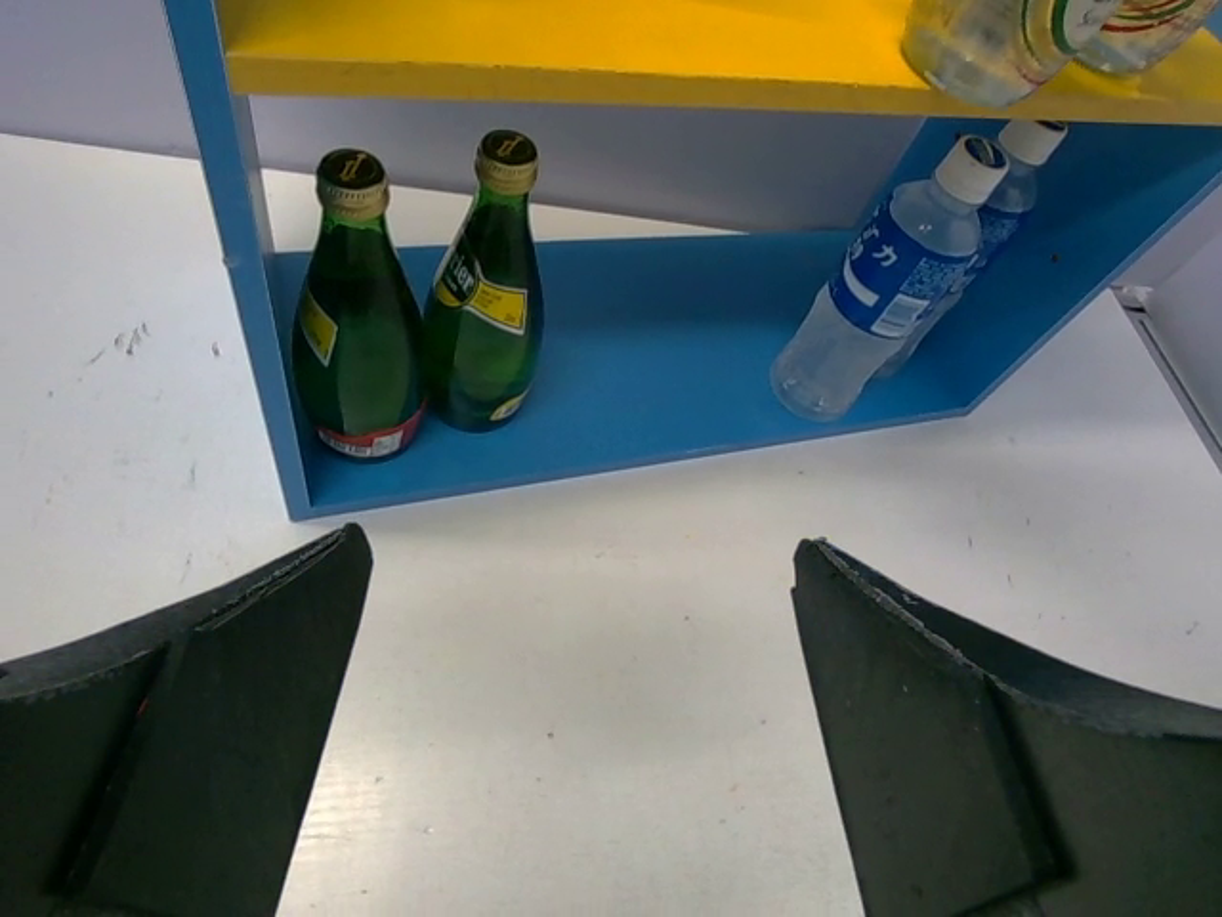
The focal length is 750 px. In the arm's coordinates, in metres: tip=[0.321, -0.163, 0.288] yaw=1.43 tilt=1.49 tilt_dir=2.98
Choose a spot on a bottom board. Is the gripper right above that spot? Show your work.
Bottom board: pixel (669, 329)
Going straight down, the gripper lands at: (448, 803)
Gap right in the image ≈ 0.116 m
Gap up in the image ≈ 0.334 m
Image right, in the arm's axes = (cos(yaw), sin(yaw)) = (cos(1.43), sin(1.43)) = (0.140, 0.990)
Image up, in the arm's axes = (-sin(yaw), cos(yaw)) = (-0.990, 0.140)
Move = gap right · image right + gap up · image up = 0.116 · (0.140, 0.990) + 0.334 · (-0.990, 0.140) = (-0.314, 0.162) m
Target = tip + move = (0.321, -0.163) + (-0.314, 0.162) = (0.007, -0.001) m
Length of the move = √((-0.314)² + 0.162²) = 0.353 m
Lined up (within 0.02 m)? 0.353 ≥ 0.02, so no
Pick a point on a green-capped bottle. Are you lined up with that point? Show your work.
Green-capped bottle: pixel (358, 316)
Going straight down, the gripper lands at: (448, 803)
Gap right in the image ≈ -0.080 m
Gap up in the image ≈ 0.183 m
Image right, in the arm's axes = (cos(yaw), sin(yaw)) = (cos(1.43), sin(1.43)) = (0.140, 0.990)
Image up, in the arm's axes = (-sin(yaw), cos(yaw)) = (-0.990, 0.140)
Move = gap right · image right + gap up · image up = -0.080 · (0.140, 0.990) + 0.183 · (-0.990, 0.140) = (-0.192, -0.054) m
Target = tip + move = (0.321, -0.163) + (-0.192, -0.054) = (0.129, -0.217) m
Length of the move = √((-0.192)² + (-0.054)²) = 0.199 m
Lined up (within 0.02 m)? 0.199 ≥ 0.02, so no
